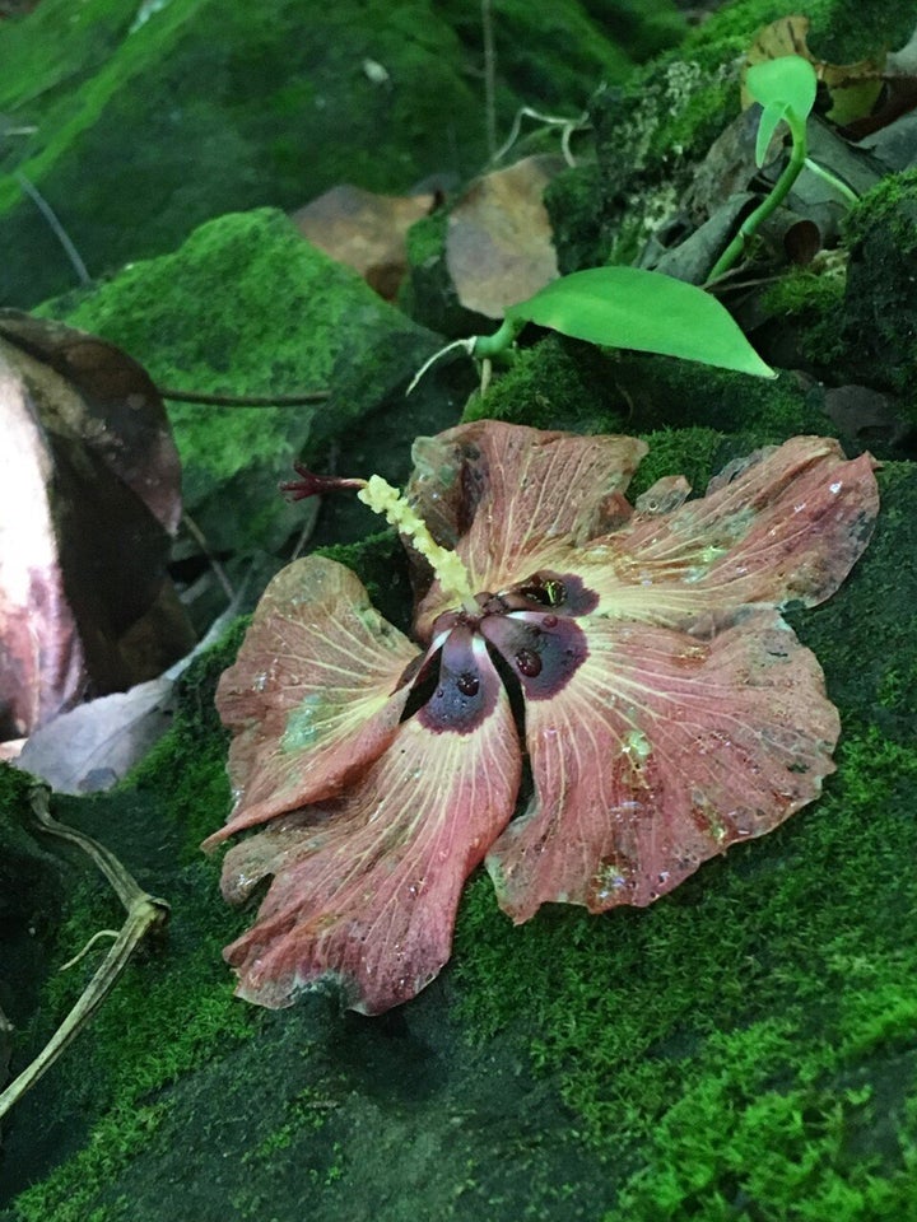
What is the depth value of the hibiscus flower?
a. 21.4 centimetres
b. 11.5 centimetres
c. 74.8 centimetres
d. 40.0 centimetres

a.

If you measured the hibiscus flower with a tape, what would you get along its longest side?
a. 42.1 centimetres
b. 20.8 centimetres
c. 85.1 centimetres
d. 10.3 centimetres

d.

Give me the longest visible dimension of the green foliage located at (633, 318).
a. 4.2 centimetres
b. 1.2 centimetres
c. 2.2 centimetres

a.

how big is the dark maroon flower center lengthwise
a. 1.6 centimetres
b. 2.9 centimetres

b.

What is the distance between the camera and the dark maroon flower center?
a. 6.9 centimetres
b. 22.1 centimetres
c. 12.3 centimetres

b.

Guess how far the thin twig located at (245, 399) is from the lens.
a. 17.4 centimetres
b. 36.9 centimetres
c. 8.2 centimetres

b.

